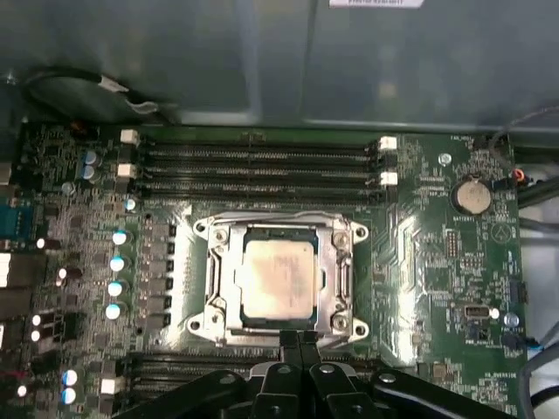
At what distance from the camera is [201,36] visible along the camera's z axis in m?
0.134

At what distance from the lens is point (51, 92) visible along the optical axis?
174 mm

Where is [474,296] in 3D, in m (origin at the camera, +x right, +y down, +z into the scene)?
(0.115, 0.048, 0.200)

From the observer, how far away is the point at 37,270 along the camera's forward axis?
0.639ft

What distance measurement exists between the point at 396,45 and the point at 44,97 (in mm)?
172

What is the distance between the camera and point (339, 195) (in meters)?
0.206

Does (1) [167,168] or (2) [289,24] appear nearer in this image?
(2) [289,24]

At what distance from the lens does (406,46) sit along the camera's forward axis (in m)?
0.133

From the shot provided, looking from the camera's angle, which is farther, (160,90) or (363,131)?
(363,131)

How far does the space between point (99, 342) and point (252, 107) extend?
0.158 metres

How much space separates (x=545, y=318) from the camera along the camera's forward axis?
0.695 feet

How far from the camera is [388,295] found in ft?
0.654

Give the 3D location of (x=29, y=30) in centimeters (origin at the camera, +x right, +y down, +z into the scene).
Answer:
(-9.6, -7.1, 13.3)

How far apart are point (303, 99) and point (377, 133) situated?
2.25 inches

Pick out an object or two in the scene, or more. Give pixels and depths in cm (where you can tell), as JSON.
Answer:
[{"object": "thin wire lever", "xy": [279, 218]}, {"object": "coin battery", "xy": [470, 195], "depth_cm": 20.2}, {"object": "silvery cpu cover", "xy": [338, 273], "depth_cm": 19.6}]

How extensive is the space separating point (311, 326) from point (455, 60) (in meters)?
0.146

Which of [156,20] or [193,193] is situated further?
[193,193]

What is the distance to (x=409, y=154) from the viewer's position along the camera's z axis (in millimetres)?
211
